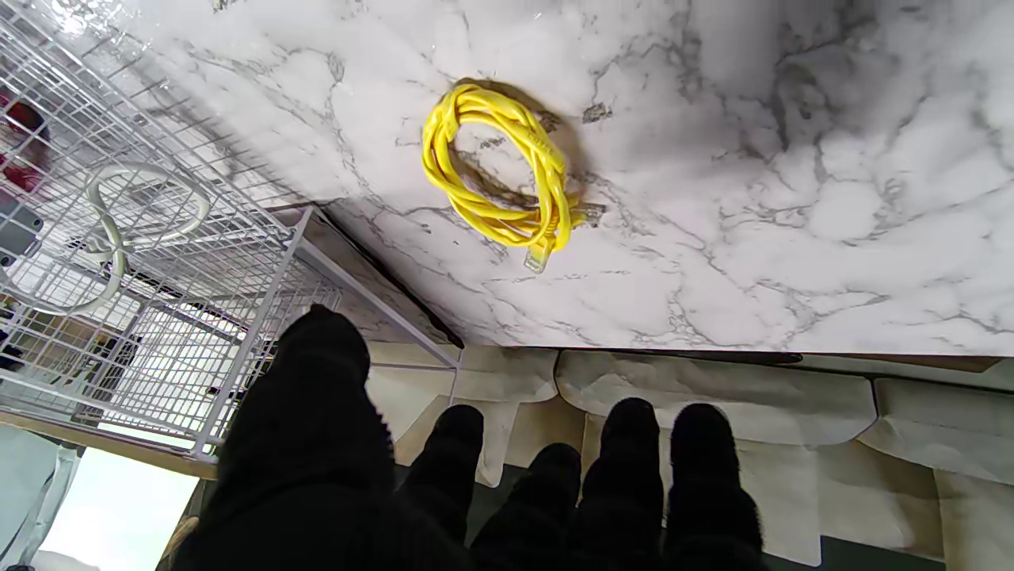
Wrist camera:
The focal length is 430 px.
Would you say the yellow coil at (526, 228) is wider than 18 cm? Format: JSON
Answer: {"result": false}
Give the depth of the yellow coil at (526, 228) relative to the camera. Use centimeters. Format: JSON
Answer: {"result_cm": 26}
